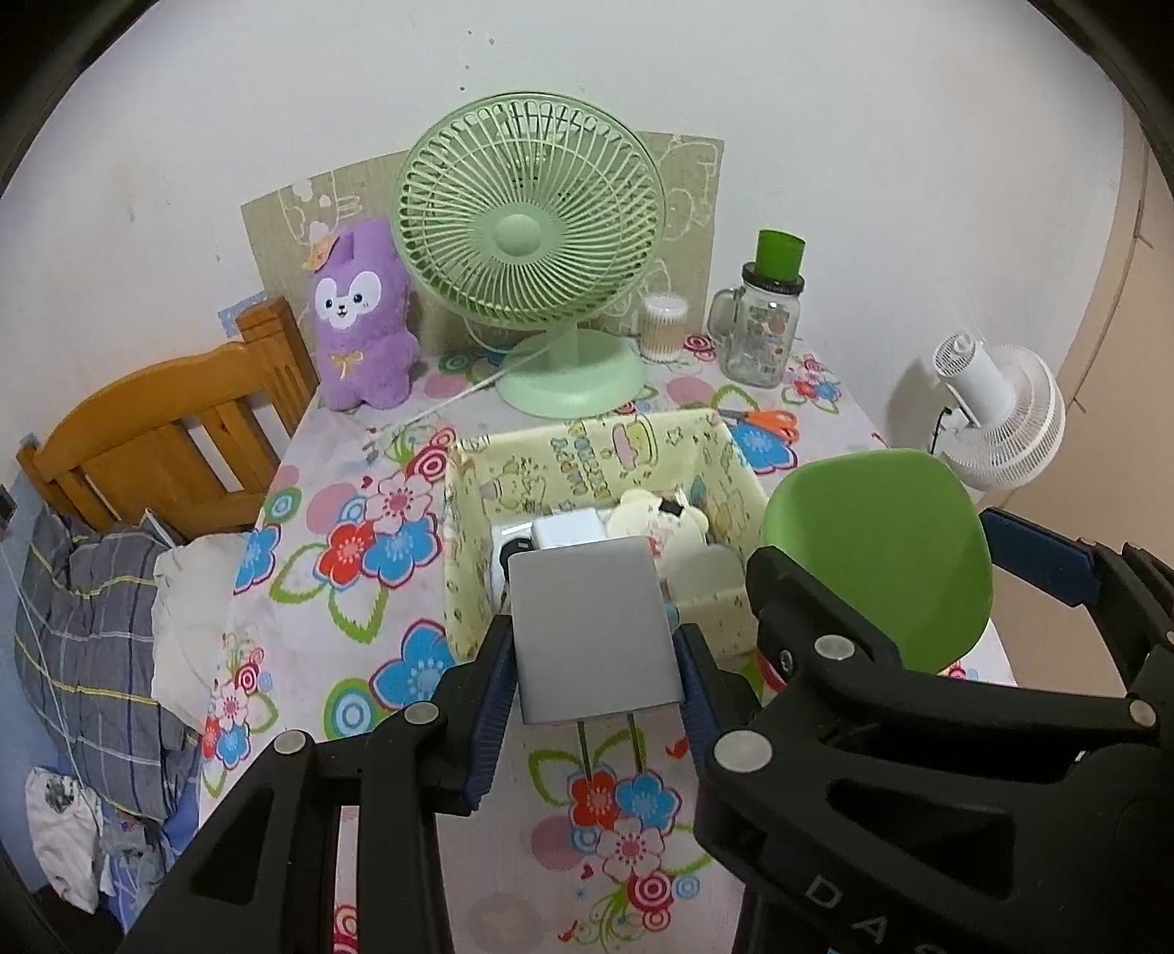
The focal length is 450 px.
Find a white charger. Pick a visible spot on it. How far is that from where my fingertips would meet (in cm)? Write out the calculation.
Where the fingertips would meet: at (592, 631), depth ~ 13.1 cm
White charger: at (564, 529), depth ~ 28.9 cm
Forward = object depth - fingertip depth = 28.9 - 13.1 = 15.8 cm
Right of the fingertips ~ -1.8 cm
Down from the fingertips ~ -2.5 cm
Straight-line distance = sqrt(forward**2 + right**2 + down**2) = sqrt(15.8**2 + (-1.8)**2 + (-2.5)**2) = 16.1 cm
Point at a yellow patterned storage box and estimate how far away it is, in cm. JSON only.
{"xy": [469, 579], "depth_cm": 25.1}
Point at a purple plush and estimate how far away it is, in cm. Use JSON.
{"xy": [360, 315], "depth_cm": 41.2}
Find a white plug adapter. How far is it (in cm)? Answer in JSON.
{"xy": [591, 632], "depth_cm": 10.4}
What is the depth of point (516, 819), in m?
0.230
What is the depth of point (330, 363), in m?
0.436
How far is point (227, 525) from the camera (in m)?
0.658
